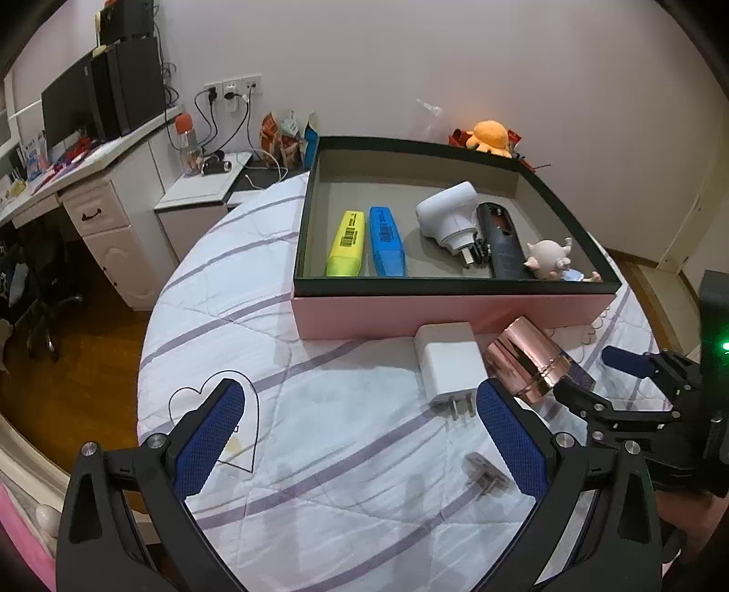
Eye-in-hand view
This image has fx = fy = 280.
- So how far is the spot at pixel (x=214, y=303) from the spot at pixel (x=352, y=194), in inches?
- 7.6 inches.
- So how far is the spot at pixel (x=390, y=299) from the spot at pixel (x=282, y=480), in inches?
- 4.9 inches.
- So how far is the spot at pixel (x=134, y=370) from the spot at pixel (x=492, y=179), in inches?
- 50.8 inches.
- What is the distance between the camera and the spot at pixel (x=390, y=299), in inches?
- 6.4 inches.
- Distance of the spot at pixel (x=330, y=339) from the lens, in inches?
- 7.6 inches.
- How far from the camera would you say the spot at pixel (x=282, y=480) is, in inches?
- 5.1 inches.
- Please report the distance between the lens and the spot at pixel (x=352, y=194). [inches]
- 12.0 inches.
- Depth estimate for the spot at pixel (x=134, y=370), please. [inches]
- 33.4 inches.
